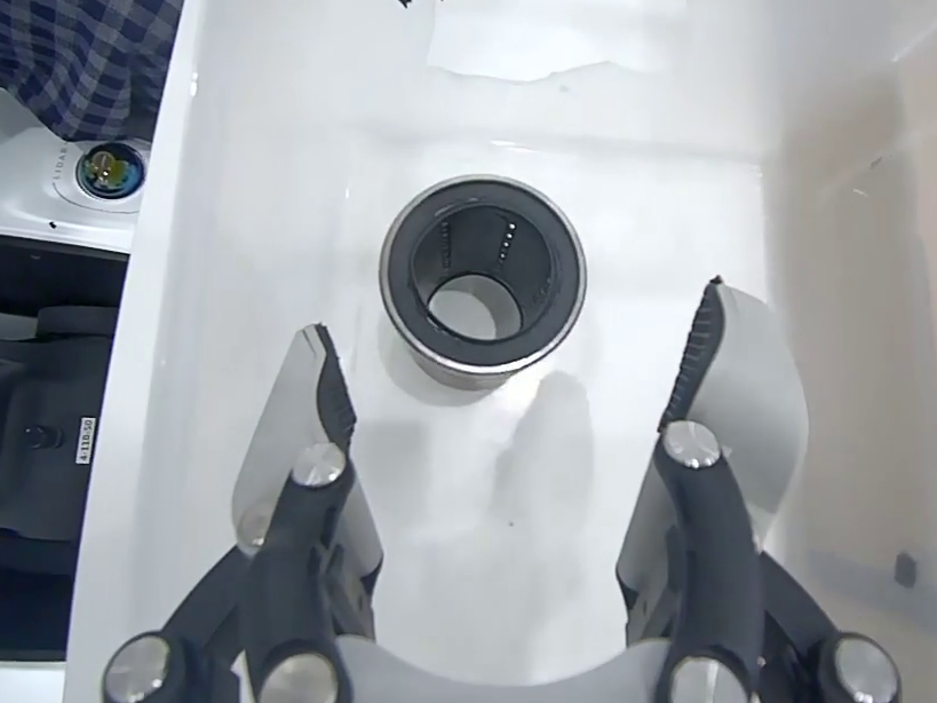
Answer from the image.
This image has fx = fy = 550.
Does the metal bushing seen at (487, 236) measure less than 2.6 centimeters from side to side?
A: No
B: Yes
A
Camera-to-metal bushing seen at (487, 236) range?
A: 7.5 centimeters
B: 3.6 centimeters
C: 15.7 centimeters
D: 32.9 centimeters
C
